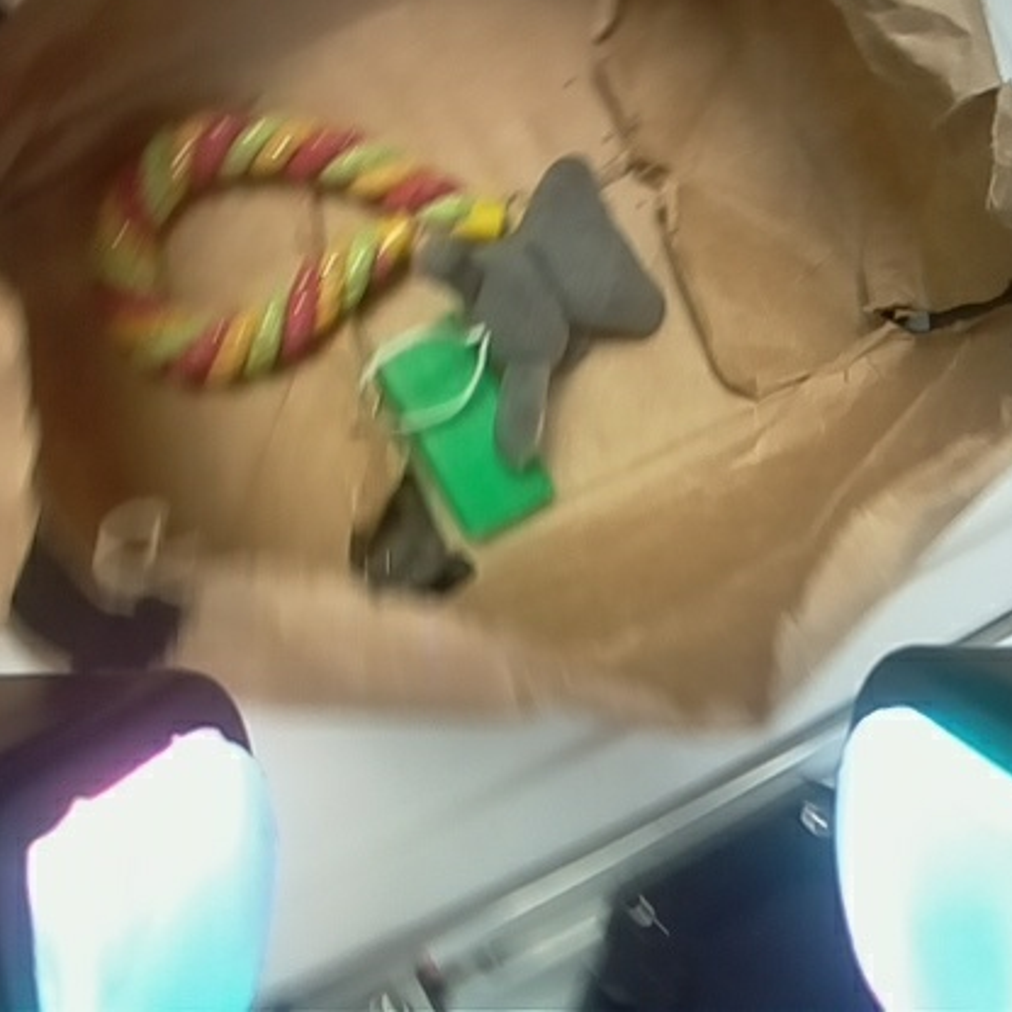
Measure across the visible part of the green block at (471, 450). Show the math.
Physical size ≈ 5.7 cm
Edge pixels: (413, 343), (511, 523)
Size in the image = sqrt((511 - 413)^2 + (523 - 343)^2) = 205 px
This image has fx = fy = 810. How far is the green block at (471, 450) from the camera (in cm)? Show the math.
Depth = focal length * physical size / size in the image = 810 * 5.7 / 205 = 22.5 cm
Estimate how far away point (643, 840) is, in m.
0.239
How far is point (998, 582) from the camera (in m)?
0.248
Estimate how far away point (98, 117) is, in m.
0.235
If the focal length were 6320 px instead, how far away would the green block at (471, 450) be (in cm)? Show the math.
Depth = focal length * physical size / size in the image = 6320 * 5.7 / 205 = 175.7 cm
